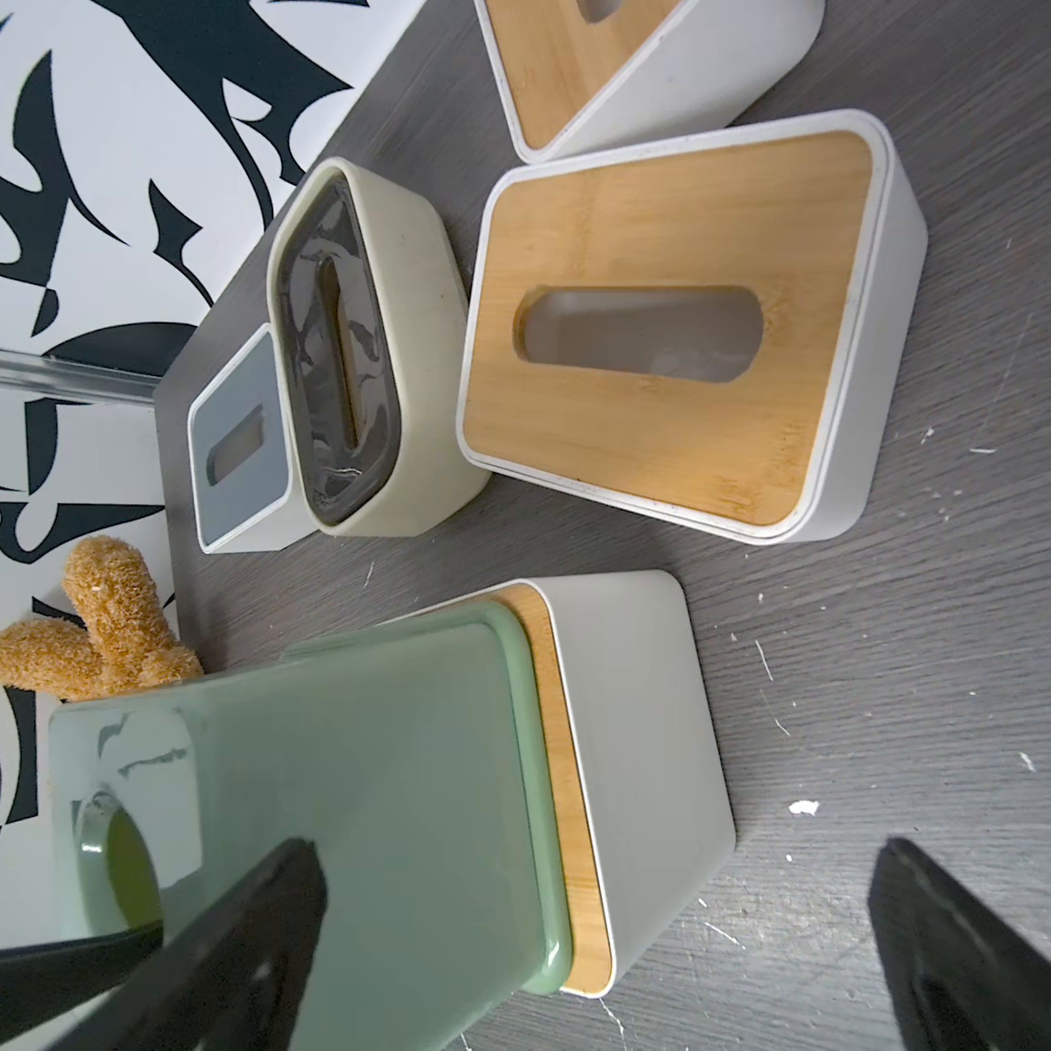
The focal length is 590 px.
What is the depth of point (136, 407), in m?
0.794
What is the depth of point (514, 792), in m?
0.188
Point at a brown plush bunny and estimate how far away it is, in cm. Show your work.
Location: (113, 659)
Endpoints: (1, 683), (156, 599)
Apparent size = √((156 − 1)² + (683 − 599)²) = 176 px
True size ≈ 17.6 cm
Depth = focal length × true size / apparent size = 590 × 17.6 / 176 = 59.0 cm
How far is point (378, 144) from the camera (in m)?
0.439
